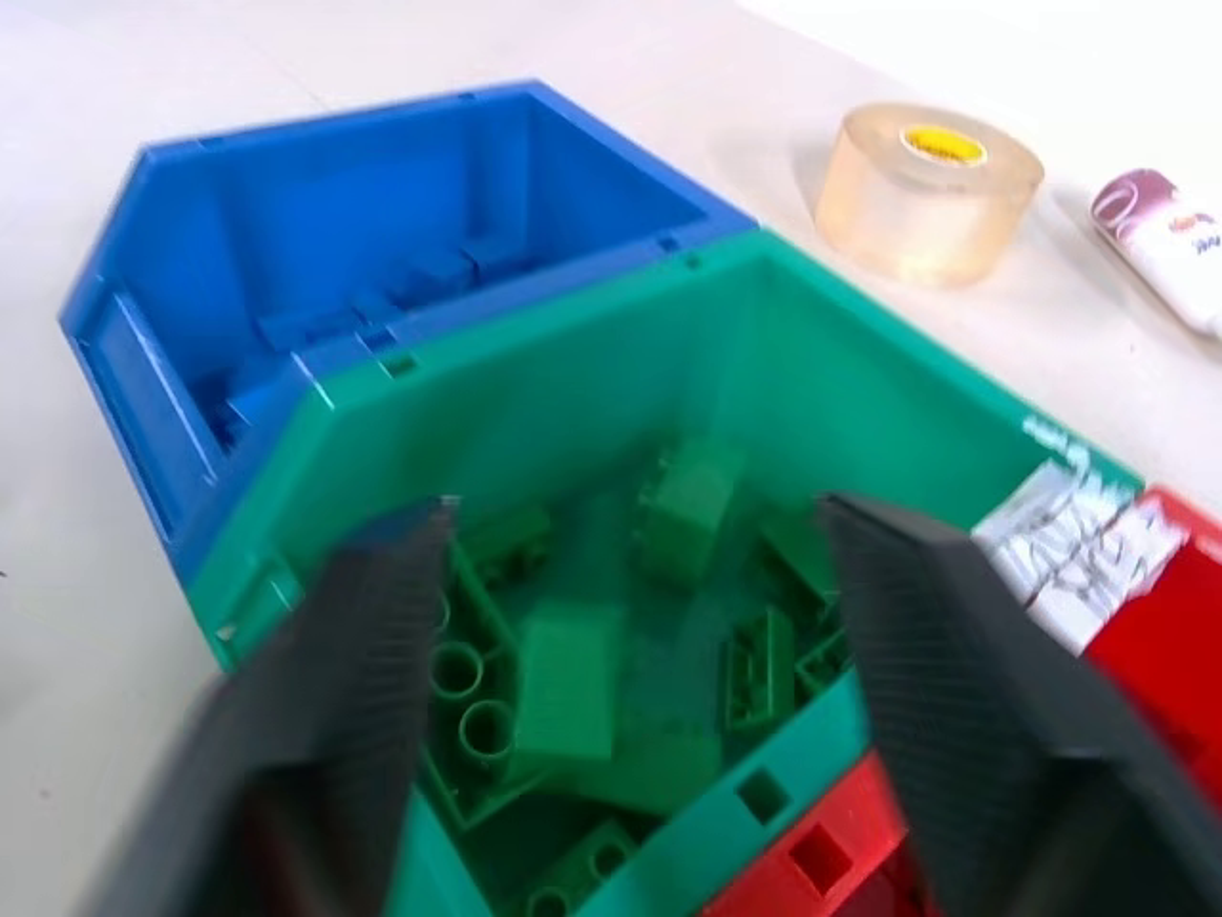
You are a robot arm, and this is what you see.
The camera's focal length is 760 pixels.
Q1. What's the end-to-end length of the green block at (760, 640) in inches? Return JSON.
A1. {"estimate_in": 1.3}

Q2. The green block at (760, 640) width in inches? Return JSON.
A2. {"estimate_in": 0.7}

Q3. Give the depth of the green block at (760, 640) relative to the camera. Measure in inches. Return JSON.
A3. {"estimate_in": 7.8}

